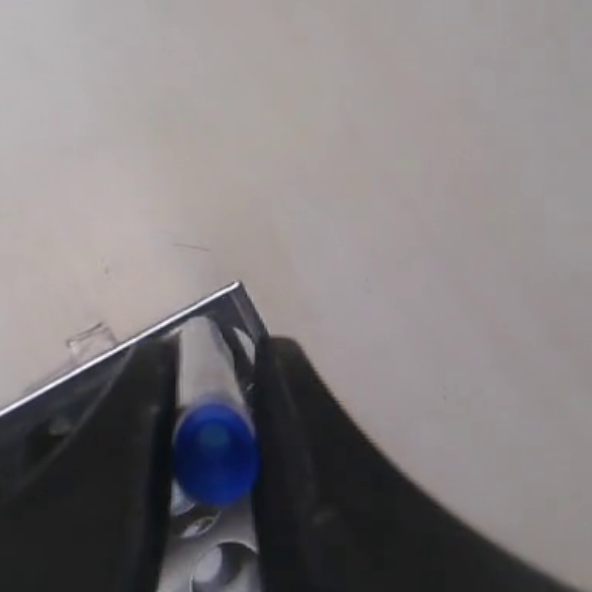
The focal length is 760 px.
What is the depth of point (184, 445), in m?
0.105
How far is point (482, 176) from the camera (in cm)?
35.0
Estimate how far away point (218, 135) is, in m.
0.335
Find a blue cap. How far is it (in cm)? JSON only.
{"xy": [216, 459], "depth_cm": 10.4}
